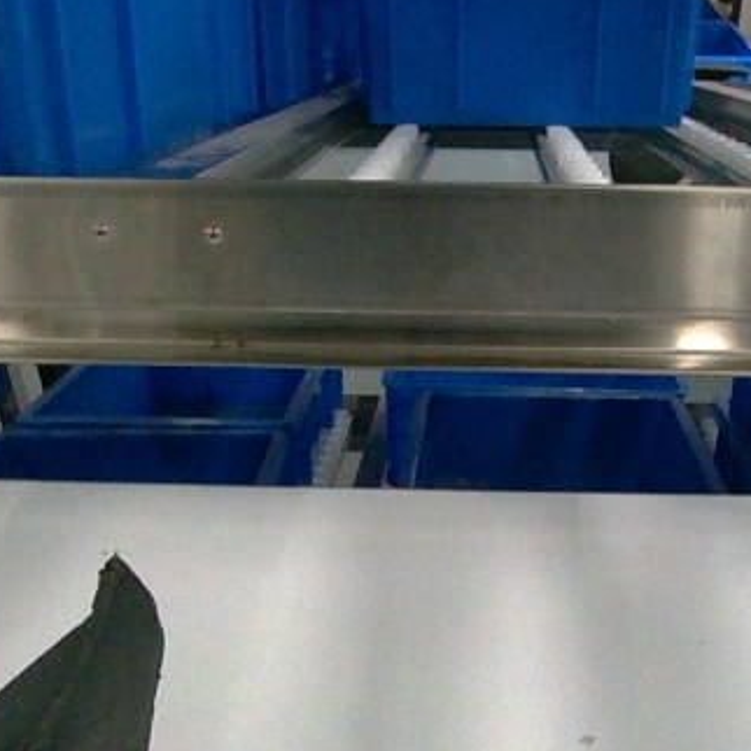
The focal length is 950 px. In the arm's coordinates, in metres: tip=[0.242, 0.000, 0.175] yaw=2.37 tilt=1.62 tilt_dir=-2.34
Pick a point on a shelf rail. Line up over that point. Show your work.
Shelf rail: pixel (453, 269)
Where the gripper would land: below the image
Gap right in the image ≈ -0.017 m
Gap up in the image ≈ 0.384 m
Image right, in the arm's axes = (cos(yaw), sin(yaw)) = (cos(2.37), sin(2.37)) = (-0.717, 0.697)
Image up, in the arm's axes = (-sin(yaw), cos(yaw)) = (-0.697, -0.717)
Move = gap right * image right + gap up * image up = -0.017 * (-0.717, 0.697) + 0.384 * (-0.697, -0.717) = (-0.255, -0.287) m
Goal = tip + move = (0.242, 0.000) + (-0.255, -0.287) = (-0.013, -0.287) m
Length of the move = sqrt((-0.255)^2 + (-0.287)^2) = 0.384 m
Lined up before the move (within 0.02 m)? 0.384 >= 0.02, so no
